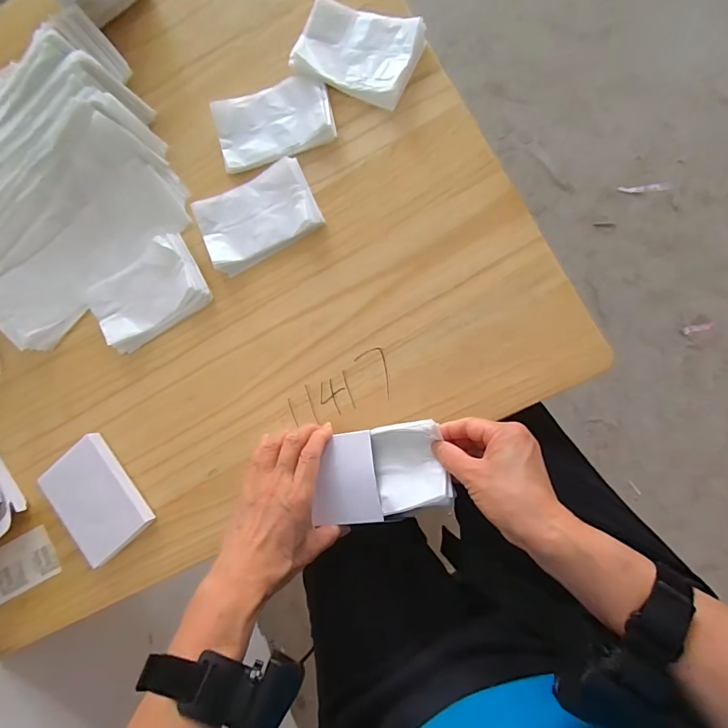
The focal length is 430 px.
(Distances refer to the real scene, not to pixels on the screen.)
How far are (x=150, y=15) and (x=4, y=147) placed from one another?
23.3cm

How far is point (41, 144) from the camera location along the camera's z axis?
445 mm

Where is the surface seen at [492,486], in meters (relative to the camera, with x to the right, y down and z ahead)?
(0.094, 0.089, 0.313)

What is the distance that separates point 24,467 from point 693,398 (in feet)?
3.502

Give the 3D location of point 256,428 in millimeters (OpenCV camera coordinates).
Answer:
(-118, 70, 466)

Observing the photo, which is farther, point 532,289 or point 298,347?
point 298,347

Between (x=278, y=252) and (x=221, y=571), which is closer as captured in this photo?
(x=221, y=571)

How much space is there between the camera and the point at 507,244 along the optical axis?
0.421 meters

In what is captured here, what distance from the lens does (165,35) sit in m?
0.498

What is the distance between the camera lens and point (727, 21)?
33.18 inches

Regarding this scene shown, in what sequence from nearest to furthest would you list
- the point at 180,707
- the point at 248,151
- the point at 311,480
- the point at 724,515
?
the point at 180,707 < the point at 311,480 < the point at 248,151 < the point at 724,515

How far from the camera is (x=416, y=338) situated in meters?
0.435

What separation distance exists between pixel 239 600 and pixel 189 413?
23.9 centimetres

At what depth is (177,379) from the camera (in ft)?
1.612

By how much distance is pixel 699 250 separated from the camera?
84.8 cm

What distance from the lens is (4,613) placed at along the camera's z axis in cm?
49.7

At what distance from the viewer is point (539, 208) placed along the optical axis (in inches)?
34.61

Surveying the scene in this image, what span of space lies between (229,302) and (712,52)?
3.611 ft

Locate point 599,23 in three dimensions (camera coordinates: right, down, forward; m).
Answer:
(0.445, -0.646, 0.802)

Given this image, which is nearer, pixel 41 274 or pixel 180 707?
pixel 180 707

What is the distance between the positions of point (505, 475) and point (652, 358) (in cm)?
69.8

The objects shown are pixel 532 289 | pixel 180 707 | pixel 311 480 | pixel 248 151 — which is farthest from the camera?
pixel 248 151

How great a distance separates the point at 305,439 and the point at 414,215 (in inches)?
9.97
